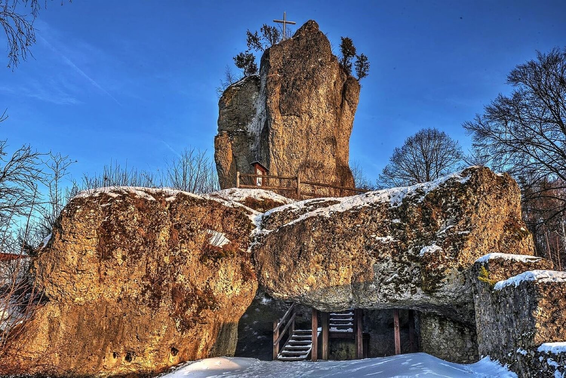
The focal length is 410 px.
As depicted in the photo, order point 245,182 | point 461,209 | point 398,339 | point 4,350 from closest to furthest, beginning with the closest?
point 4,350
point 461,209
point 398,339
point 245,182

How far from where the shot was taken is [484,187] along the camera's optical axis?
999 centimetres

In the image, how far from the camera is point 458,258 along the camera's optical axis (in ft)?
31.6

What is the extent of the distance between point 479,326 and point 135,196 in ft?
29.6

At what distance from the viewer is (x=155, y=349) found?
10.2m

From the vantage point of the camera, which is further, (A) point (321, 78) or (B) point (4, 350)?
(A) point (321, 78)

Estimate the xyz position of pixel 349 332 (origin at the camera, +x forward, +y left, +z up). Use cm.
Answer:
(1554, -255, -546)

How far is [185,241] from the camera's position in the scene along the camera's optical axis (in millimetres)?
11227

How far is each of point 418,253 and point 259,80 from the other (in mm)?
19018

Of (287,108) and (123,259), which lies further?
(287,108)

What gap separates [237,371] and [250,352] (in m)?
6.90

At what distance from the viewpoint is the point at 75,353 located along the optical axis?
980 centimetres

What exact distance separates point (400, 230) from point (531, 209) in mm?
10233

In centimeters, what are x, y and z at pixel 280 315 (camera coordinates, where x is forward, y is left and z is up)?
(1517, 11, -472)

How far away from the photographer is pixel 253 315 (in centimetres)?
1427

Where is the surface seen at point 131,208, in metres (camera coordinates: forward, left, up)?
(10.90, 4.04, -0.52)

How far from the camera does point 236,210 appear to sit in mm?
12391

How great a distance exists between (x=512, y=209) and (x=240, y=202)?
8.11m

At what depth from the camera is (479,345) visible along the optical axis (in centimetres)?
877

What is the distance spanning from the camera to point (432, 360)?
8125 mm

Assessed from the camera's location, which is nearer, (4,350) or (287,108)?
(4,350)

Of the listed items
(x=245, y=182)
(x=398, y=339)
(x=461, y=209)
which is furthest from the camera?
(x=245, y=182)

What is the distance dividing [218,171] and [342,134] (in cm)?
796
